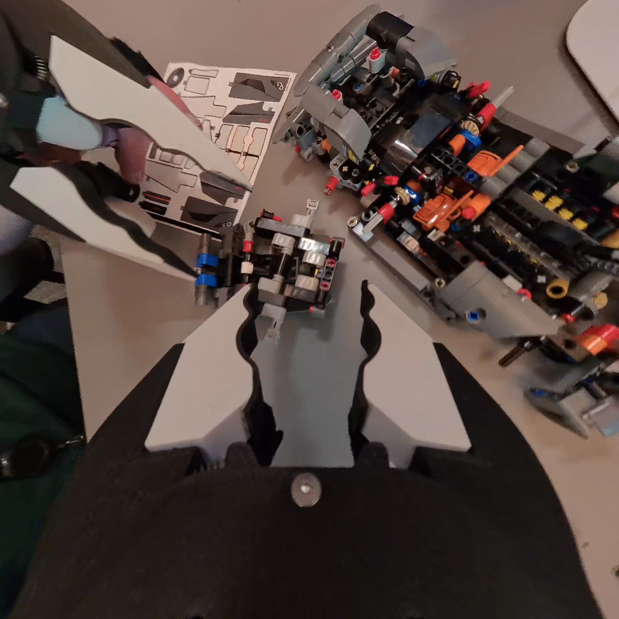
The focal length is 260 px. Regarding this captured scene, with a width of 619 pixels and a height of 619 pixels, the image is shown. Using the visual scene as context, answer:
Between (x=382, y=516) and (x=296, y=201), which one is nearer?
(x=382, y=516)

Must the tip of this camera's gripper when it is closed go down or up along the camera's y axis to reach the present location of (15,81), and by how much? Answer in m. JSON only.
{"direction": "up", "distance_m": 0.092}

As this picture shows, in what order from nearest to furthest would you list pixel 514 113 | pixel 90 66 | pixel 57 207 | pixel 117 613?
pixel 117 613 < pixel 90 66 < pixel 57 207 < pixel 514 113

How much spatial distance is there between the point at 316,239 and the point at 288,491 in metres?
0.15

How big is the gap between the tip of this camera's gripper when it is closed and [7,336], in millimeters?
397

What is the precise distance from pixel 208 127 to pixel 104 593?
305 millimetres

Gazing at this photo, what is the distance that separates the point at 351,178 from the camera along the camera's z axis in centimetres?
18.0

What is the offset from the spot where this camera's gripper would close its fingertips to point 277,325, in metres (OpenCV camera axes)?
(-0.021, 0.025, 0.014)

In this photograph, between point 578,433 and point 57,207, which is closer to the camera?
point 578,433

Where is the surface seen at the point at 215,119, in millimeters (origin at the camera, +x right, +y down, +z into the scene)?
(-89, -179, 245)

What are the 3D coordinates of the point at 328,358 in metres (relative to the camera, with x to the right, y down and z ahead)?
(0.014, 0.035, 0.190)

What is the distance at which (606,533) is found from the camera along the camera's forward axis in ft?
0.45

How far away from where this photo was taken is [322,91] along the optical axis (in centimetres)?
15.5

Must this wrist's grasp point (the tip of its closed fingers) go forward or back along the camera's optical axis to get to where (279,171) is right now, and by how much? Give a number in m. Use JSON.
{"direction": "forward", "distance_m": 0.067}

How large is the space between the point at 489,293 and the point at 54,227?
241 mm

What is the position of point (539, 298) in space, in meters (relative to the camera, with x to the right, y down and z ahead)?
(0.130, -0.006, 0.147)

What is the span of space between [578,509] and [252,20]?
0.44 m

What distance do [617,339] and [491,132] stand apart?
134 millimetres

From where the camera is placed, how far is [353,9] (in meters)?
0.22

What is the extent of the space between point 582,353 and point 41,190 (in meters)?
0.30

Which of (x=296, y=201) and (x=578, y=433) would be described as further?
(x=296, y=201)

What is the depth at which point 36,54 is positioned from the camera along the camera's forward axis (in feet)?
0.39

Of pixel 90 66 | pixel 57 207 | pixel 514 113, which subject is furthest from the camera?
pixel 514 113

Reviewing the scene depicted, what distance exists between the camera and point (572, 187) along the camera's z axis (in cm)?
13.9

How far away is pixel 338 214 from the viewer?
0.658 ft

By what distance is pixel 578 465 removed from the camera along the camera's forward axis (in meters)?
0.14

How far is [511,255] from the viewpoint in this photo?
5.39 inches
